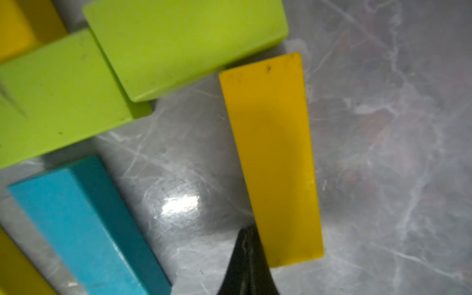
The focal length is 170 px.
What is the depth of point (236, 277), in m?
0.06
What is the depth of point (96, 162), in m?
0.08
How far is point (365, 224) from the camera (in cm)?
9.6
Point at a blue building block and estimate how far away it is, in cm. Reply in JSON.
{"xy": [71, 202], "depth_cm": 7.0}
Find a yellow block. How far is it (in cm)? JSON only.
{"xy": [263, 87], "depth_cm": 5.8}
